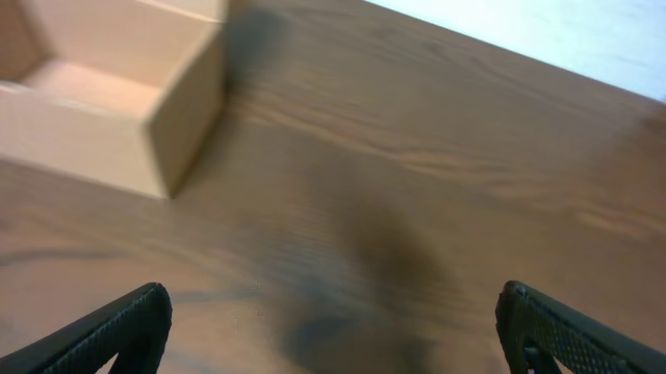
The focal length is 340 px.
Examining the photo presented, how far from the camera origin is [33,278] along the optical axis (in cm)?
24.6

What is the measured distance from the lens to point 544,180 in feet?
1.411

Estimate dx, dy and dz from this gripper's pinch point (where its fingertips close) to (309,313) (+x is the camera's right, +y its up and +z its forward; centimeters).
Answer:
(-1.7, -7.0, 18.1)

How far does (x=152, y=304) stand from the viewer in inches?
3.54

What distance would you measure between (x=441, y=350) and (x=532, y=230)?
7.36 inches

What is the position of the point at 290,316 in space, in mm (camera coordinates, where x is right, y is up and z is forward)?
(-32, -106, 272)

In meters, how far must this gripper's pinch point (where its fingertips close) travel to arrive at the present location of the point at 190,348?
0.199

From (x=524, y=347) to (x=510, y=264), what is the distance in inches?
12.05

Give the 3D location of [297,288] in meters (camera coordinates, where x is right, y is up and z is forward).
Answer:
(-0.028, -0.087, 0.285)

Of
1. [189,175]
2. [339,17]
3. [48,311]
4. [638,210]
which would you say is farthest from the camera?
[339,17]

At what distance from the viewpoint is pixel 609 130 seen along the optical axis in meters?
0.529

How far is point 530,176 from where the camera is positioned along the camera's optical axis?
1.402 feet

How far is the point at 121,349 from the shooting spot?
80mm

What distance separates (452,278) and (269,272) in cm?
17.3

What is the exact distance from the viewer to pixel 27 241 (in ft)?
0.848

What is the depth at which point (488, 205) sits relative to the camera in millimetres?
384

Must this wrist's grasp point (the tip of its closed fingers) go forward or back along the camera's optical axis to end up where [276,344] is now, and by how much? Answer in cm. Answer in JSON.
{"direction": "forward", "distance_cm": 16.3}

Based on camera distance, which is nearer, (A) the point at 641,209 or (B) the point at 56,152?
(B) the point at 56,152

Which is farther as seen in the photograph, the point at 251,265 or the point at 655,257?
the point at 655,257

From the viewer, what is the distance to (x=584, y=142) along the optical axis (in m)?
0.495

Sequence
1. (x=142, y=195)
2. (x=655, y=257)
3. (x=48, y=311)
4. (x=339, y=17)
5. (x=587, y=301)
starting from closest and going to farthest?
1. (x=48, y=311)
2. (x=142, y=195)
3. (x=587, y=301)
4. (x=655, y=257)
5. (x=339, y=17)

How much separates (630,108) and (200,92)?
699 mm

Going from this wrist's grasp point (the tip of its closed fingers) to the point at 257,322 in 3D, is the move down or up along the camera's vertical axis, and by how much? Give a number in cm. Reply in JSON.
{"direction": "down", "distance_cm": 7.3}

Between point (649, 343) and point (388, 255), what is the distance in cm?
27.5

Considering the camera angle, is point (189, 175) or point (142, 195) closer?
point (142, 195)

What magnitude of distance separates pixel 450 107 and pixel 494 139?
7.4 centimetres

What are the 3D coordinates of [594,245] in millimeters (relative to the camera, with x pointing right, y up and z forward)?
(306, -70, 387)
